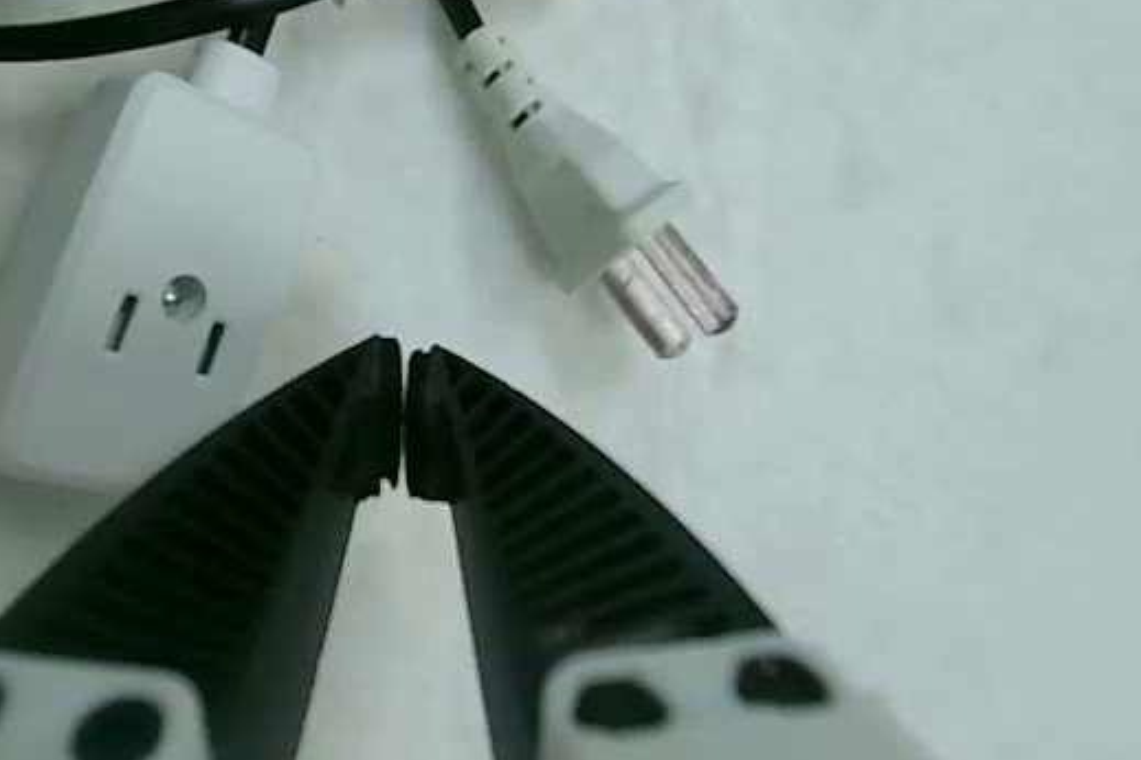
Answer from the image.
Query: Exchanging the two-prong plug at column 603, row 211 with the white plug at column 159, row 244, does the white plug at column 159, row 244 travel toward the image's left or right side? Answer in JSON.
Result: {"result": "right"}
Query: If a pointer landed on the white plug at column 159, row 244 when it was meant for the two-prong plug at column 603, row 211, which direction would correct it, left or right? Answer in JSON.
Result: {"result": "right"}
